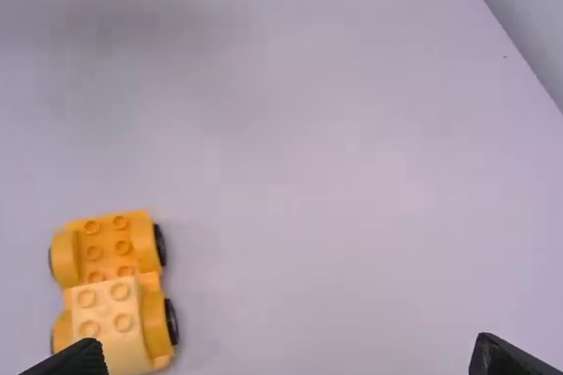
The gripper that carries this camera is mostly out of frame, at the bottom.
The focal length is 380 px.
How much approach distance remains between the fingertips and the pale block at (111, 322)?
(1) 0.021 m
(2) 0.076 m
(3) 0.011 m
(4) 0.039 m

2

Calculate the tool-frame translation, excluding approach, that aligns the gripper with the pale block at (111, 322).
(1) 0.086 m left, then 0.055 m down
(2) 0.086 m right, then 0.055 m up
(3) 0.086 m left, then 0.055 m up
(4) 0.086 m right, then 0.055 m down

1

